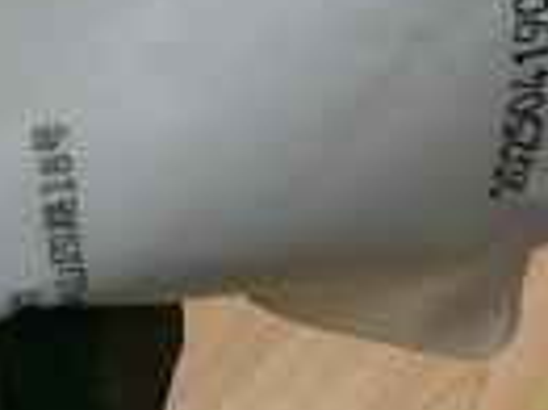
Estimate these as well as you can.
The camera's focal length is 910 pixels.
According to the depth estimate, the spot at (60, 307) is 2.8 inches from the camera.
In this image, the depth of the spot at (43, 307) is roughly 2.8 inches.
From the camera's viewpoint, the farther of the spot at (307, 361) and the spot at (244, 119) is the spot at (307, 361).
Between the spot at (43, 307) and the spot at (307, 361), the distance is 6.7 inches.
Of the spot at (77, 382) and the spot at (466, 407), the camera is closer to the spot at (77, 382).
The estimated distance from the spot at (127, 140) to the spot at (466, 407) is 6.6 inches.
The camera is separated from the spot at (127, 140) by 2.9 inches.
